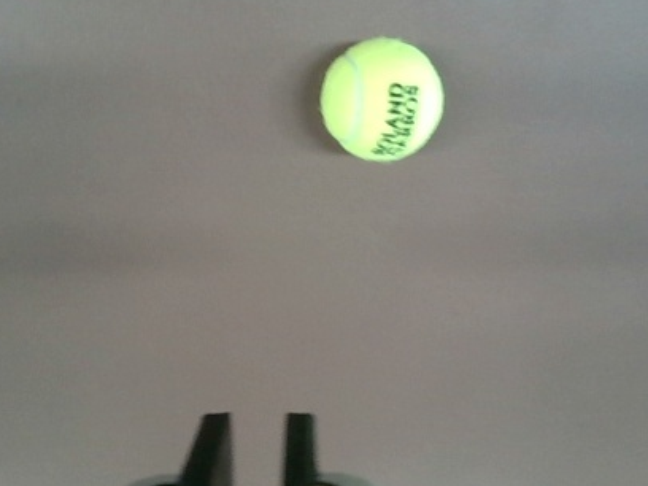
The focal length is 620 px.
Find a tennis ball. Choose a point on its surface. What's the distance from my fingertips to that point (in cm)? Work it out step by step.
Where the fingertips would meet: at (260, 450), depth ≈ 16.4 cm
Tennis ball: at (383, 84), depth ≈ 32.3 cm
Ahead = object depth - fingertip depth = 32.3 - 16.4 = 15.9 cm
Right of the fingertips ≈ 5.5 cm
Down from the fingertips ≈ -13.2 cm
Total distance = sqrt(ahead^2 + right^2 + down^2) = sqrt(15.9^2 + 5.5^2 + (-13.2)^2) = 21.4 cm
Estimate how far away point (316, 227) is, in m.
0.411
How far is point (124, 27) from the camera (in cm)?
36.3
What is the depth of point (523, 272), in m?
0.431
